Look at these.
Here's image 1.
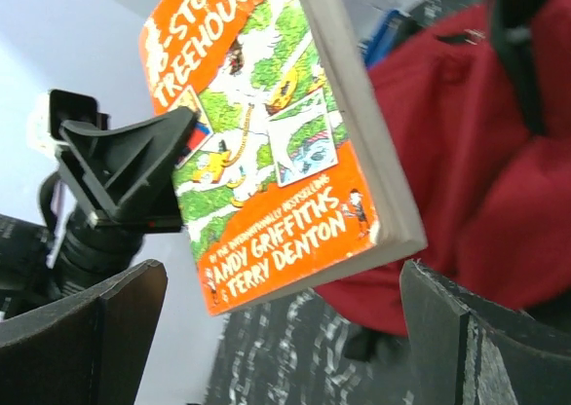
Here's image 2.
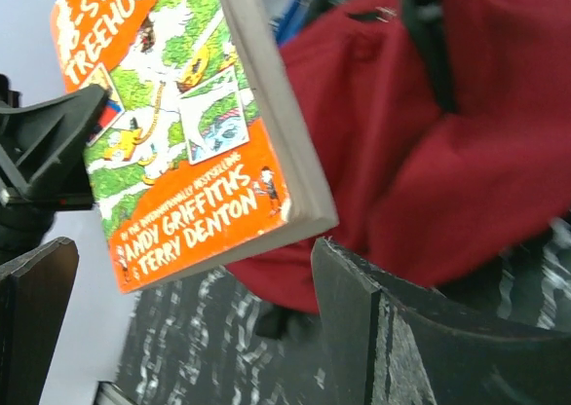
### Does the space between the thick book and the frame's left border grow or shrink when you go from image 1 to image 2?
shrink

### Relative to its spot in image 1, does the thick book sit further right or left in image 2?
left

